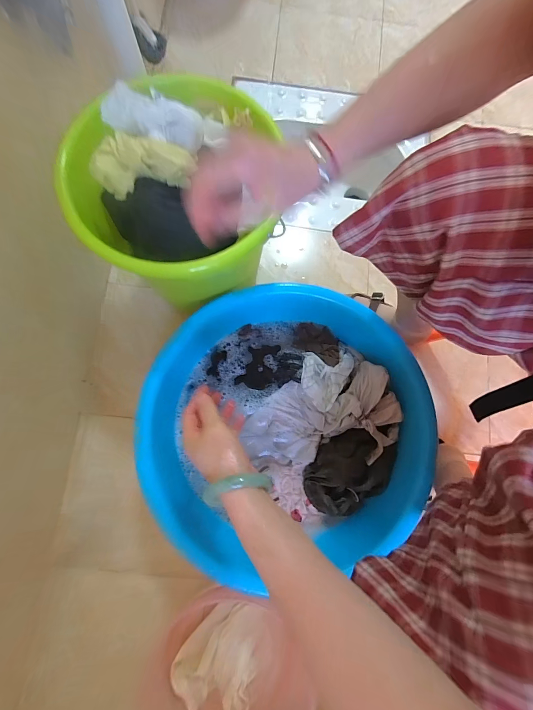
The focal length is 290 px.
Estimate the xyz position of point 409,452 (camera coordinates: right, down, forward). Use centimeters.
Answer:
(25.5, 17.5, 51.9)

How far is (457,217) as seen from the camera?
0.249 metres

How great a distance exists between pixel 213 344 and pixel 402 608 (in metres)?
0.476

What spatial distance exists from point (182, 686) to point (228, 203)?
2.617 feet

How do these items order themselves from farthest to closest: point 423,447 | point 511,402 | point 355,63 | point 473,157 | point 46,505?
point 355,63
point 46,505
point 423,447
point 511,402
point 473,157

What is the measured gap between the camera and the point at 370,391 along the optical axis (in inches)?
20.73

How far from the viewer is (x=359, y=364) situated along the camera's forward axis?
0.578m

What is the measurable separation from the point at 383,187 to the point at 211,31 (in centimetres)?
100.3

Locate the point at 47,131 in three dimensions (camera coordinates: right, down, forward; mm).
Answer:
(-370, -378, 491)

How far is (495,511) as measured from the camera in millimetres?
310

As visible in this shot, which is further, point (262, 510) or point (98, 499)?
point (98, 499)

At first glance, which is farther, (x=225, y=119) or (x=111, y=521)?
(x=111, y=521)

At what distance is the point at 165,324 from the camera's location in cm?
69.8

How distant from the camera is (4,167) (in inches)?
19.45

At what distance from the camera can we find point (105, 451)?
619mm

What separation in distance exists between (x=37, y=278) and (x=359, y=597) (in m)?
0.720

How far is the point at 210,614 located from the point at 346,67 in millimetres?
1373

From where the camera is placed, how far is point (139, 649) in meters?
0.586

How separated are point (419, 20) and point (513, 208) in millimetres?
1105

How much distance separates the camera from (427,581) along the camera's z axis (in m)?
0.316

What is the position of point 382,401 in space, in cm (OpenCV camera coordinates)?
(20.9, 8.3, 52.4)

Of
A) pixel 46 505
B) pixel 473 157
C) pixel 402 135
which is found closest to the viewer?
pixel 473 157

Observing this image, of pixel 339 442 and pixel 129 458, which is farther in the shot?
pixel 129 458
